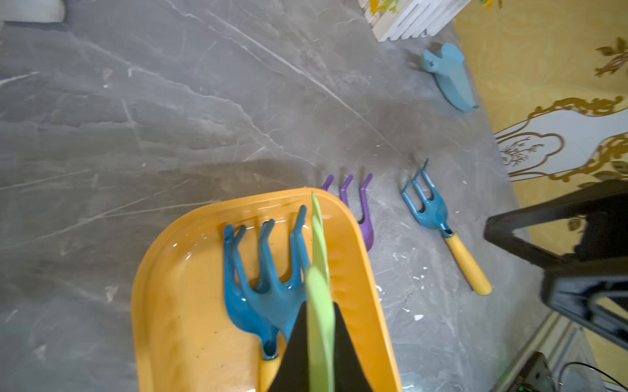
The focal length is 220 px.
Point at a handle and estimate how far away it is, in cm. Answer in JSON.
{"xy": [480, 285], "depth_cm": 33.6}
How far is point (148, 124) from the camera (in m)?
0.201
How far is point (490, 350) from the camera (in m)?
0.340
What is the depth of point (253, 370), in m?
0.191
